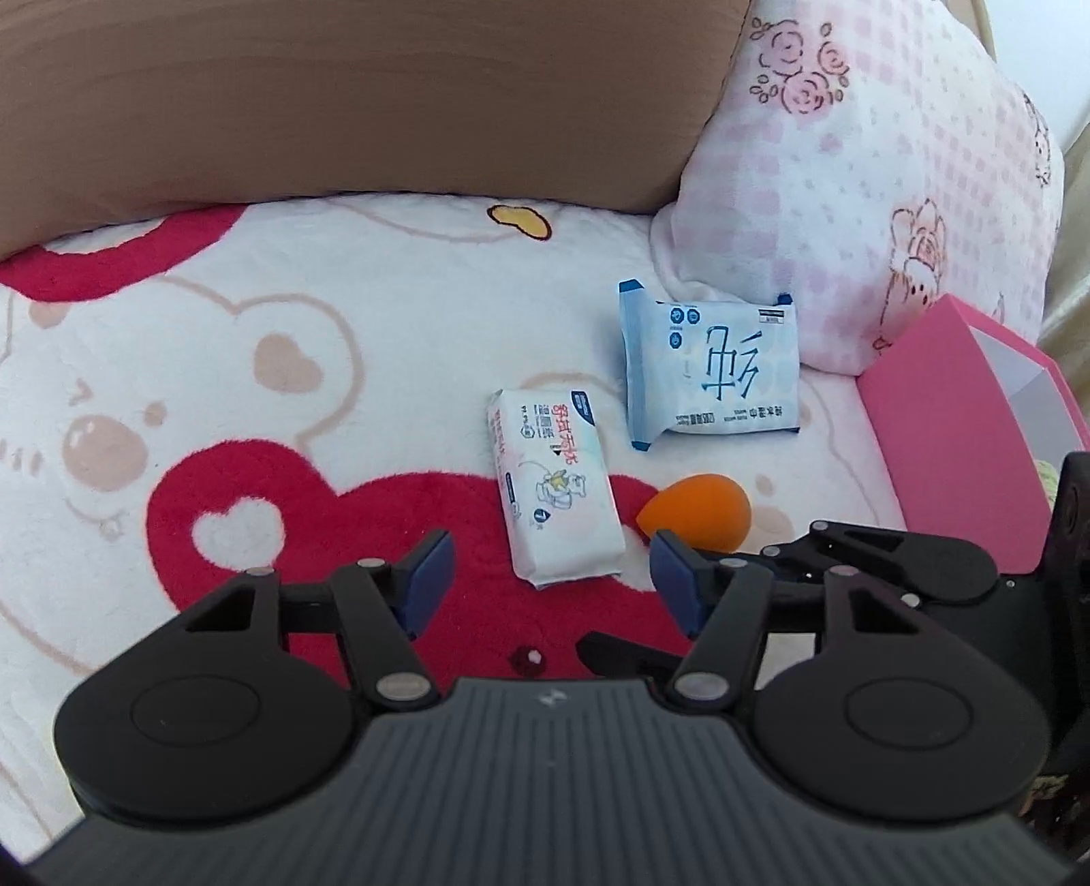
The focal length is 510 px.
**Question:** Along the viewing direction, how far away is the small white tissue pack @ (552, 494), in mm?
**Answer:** 195mm

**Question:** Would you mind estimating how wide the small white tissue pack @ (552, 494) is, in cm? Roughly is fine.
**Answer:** 5cm

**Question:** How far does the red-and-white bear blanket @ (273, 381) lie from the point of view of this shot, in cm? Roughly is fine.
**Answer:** 20cm

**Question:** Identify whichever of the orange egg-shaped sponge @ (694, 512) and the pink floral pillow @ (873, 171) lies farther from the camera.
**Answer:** The pink floral pillow

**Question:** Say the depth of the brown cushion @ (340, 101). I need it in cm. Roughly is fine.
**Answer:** 21cm

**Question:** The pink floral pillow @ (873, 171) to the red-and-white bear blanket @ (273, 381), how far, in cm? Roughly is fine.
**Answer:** 39cm

